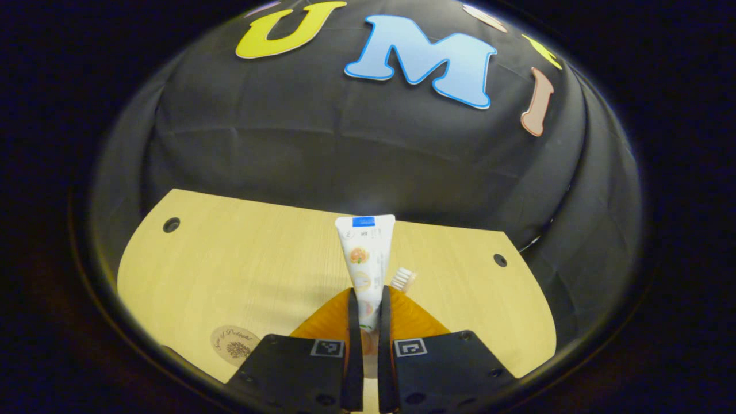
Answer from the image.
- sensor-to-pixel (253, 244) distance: 29.2 centimeters.
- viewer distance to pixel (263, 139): 43.7 centimeters.
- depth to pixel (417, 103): 39.7 centimeters.
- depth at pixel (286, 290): 23.8 centimeters.
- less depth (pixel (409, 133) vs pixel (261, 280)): Pixel (261, 280).
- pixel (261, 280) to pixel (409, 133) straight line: 50.9 centimeters.
